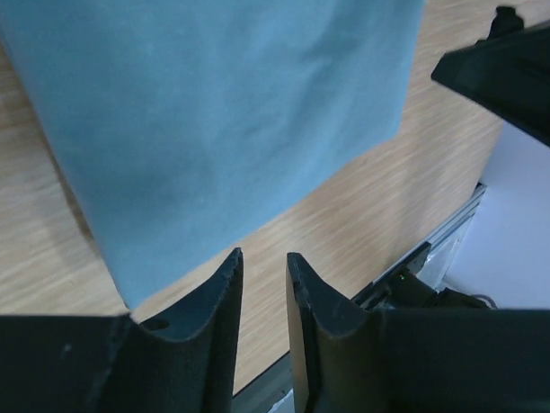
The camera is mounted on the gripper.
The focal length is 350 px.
Between the surface at column 476, row 49 and the surface at column 1, row 193, the one that lies farther from the camera is the surface at column 476, row 49.
